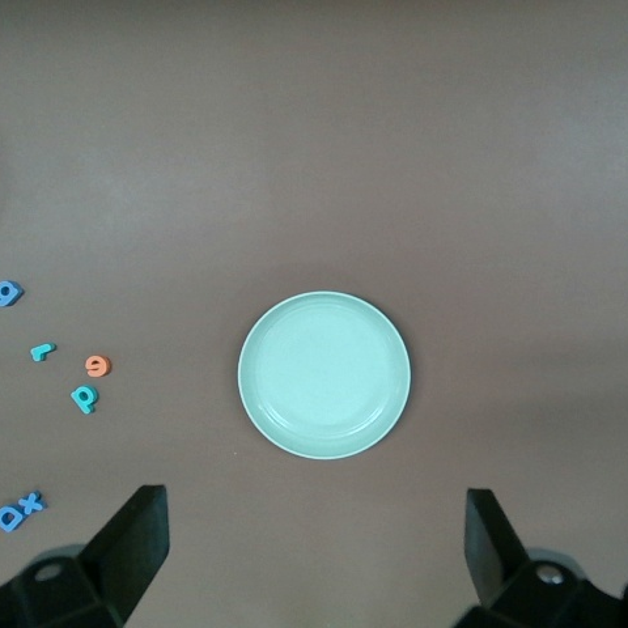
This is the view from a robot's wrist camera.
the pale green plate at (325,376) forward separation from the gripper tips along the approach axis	17.1 in
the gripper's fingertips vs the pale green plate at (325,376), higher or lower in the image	lower
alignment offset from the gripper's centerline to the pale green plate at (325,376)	left 0.8 in, down 2.4 in
